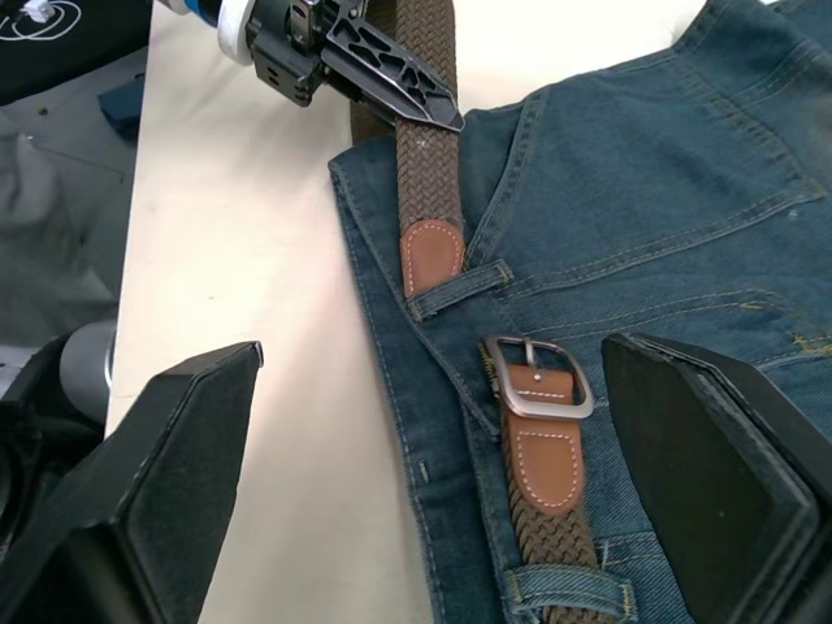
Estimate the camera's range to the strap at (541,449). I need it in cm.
18.9 cm
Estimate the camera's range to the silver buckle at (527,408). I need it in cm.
19.4 cm
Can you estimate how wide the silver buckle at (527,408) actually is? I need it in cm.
3.6 cm
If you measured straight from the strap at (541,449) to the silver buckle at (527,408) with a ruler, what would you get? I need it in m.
0.015 m
